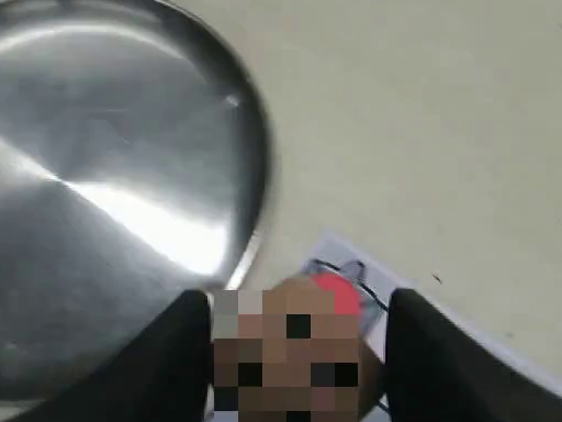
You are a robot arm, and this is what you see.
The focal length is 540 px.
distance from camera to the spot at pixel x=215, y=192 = 12.8 inches
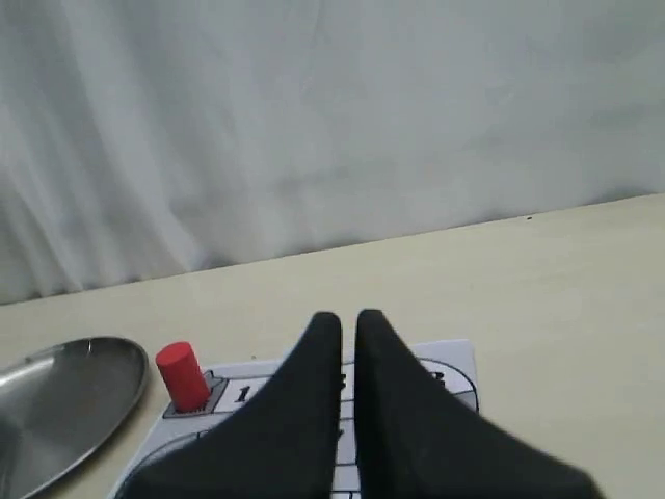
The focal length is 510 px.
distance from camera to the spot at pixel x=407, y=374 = 3.4 inches
